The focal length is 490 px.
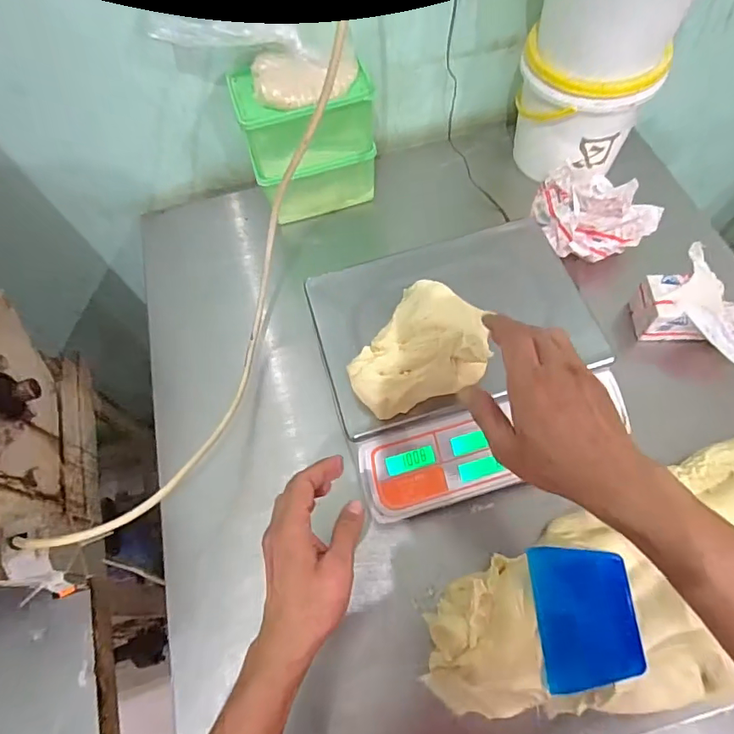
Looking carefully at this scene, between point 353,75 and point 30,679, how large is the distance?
35.29 inches

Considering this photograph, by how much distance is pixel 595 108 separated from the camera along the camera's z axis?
0.664 metres

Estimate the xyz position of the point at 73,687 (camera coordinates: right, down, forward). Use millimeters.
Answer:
(-355, 388, 594)

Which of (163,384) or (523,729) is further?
(163,384)

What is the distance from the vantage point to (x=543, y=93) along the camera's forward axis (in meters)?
0.709

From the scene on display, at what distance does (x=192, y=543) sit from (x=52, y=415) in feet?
0.948

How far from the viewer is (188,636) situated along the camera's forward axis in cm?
58.8

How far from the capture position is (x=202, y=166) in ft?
2.778

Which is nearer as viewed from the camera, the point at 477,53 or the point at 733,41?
the point at 477,53

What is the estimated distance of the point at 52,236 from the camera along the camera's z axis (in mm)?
874

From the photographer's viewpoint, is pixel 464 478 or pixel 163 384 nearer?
pixel 464 478

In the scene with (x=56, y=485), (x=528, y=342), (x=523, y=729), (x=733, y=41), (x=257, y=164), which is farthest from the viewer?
(x=733, y=41)

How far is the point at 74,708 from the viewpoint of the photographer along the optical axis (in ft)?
1.910

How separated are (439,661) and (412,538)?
135 millimetres

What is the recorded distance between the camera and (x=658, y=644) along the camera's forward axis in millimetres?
489

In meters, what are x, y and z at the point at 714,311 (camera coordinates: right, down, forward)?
(0.444, -0.071, 0.626)

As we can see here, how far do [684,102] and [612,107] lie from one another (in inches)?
17.88

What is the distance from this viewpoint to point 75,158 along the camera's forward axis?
792 millimetres

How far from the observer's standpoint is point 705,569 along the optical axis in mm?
309

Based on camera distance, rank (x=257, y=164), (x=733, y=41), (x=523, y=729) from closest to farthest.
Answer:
1. (x=523, y=729)
2. (x=257, y=164)
3. (x=733, y=41)

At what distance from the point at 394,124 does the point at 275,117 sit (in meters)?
0.261

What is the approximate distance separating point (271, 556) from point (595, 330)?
435 mm

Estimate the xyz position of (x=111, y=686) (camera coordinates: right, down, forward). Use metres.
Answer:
(-0.328, 0.409, 0.630)
